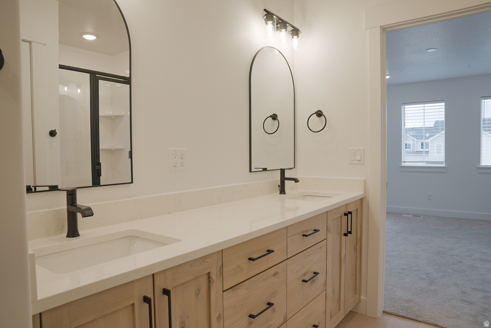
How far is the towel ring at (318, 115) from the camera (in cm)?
265.1
